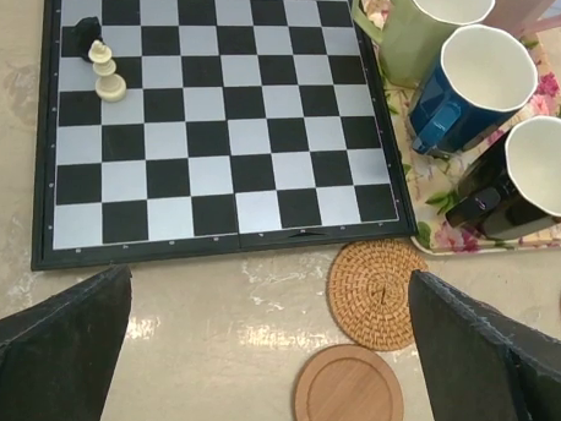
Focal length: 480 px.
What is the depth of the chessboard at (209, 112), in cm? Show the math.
Physical span: about 31.4 cm
Edge pixels: (38, 112), (387, 112)
Span in the image = 387 - 38 = 349 px
Distance = focal length * physical span / span in the image = 480 * 31.4 / 349 = 43.2 cm
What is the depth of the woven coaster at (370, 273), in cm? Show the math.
Physical span: about 9.4 cm
Edge pixels: (364, 345), (384, 239)
Span in the image = sqrt((384 - 364)^2 + (345 - 239)^2) = 108 px
Distance = focal length * physical span / span in the image = 480 * 9.4 / 108 = 41.8 cm
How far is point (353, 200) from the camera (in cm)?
42.4
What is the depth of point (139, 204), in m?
0.387
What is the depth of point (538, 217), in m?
0.351
